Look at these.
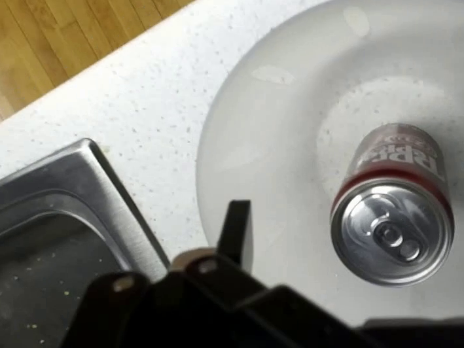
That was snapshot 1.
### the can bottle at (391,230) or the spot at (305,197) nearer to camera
Going with the can bottle at (391,230).

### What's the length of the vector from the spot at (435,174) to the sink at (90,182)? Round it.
About 11 in.

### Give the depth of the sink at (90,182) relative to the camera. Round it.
The depth is 15 in.

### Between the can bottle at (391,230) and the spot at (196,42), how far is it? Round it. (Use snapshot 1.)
Approximately 8 in.

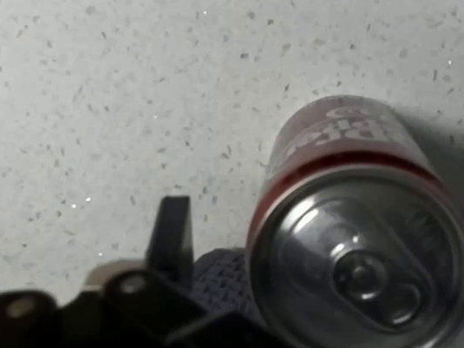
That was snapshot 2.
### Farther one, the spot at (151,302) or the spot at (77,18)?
The spot at (77,18) is farther.

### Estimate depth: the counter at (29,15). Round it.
About 10 in from the camera.

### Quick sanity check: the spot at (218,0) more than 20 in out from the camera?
no

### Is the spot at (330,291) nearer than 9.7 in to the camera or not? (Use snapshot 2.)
yes

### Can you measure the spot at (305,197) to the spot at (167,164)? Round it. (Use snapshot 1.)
About 4 in, straight-line.

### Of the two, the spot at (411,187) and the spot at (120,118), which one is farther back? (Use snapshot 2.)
The spot at (120,118) is farther.

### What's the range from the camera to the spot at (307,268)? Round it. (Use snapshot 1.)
Around 13 in.

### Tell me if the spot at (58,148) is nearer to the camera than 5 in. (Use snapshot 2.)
no

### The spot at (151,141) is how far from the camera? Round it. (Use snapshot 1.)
14 in from the camera.

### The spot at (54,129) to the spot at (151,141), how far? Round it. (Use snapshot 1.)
Straight line: 3 in.

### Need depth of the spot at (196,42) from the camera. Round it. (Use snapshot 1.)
It's about 13 in away.

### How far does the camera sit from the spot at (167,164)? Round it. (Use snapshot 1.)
Roughly 14 in.

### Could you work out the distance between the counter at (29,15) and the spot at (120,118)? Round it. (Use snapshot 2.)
That's roughly 2 in.

